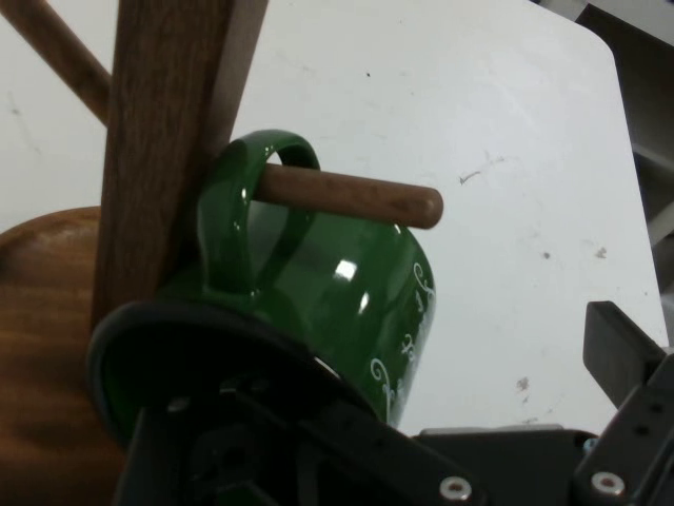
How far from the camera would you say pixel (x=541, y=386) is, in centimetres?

34.3 centimetres

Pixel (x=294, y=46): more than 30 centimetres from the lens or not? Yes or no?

Yes

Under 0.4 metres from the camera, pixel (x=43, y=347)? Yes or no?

Yes

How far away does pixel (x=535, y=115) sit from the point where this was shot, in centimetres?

48.9 centimetres

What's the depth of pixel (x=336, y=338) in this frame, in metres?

0.157 metres

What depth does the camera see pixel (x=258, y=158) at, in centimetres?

15.4 centimetres

